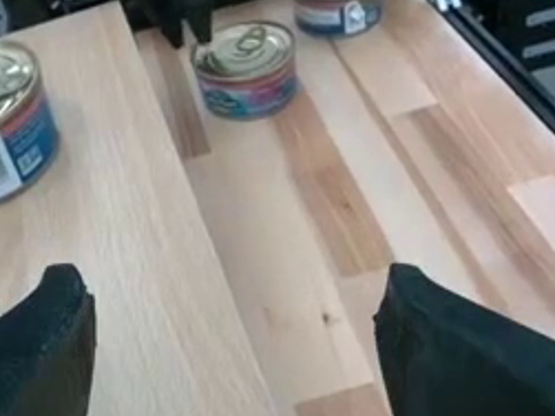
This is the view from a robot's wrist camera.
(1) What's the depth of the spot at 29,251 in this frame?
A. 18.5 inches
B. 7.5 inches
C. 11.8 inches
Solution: C
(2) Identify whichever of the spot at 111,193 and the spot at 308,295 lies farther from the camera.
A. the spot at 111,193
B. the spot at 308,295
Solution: B
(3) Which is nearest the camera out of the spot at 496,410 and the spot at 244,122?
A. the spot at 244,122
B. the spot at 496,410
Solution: B
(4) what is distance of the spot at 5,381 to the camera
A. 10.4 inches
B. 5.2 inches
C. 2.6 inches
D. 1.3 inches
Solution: C
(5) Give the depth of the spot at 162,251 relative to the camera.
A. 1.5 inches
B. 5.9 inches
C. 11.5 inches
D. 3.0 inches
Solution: C
